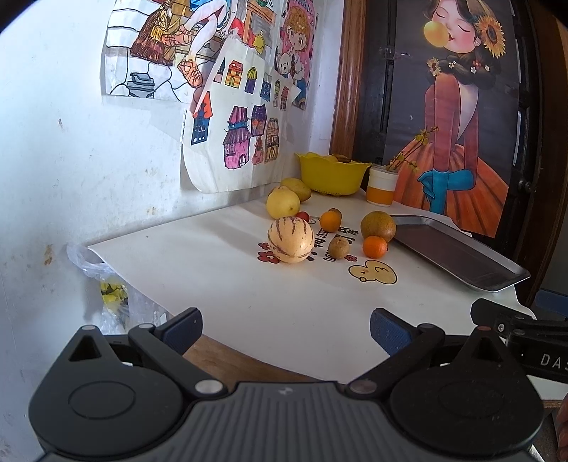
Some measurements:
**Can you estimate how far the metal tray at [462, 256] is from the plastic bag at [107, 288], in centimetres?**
Just about 52.2 centimetres.

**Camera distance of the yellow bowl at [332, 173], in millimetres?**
Its depth is about 656 millimetres.

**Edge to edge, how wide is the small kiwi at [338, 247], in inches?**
roughly 1.1 inches

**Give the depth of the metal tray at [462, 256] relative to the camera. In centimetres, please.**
Around 38.9 centimetres.

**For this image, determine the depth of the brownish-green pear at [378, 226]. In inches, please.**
Its depth is about 14.4 inches.

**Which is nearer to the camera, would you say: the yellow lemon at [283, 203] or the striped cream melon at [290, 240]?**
That would be the striped cream melon.

